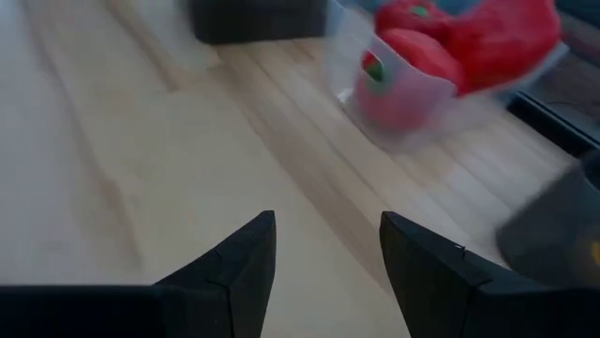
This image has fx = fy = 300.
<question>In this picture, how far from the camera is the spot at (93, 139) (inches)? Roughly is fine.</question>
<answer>about 9 in</answer>
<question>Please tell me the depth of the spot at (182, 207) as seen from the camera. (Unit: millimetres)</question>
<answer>about 201 mm</answer>
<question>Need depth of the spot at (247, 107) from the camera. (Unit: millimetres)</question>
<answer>about 271 mm</answer>
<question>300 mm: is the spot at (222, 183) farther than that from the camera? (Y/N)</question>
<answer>N</answer>
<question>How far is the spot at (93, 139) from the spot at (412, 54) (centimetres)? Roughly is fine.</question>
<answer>about 24 cm</answer>
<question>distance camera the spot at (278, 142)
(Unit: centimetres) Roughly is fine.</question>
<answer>about 25 cm</answer>
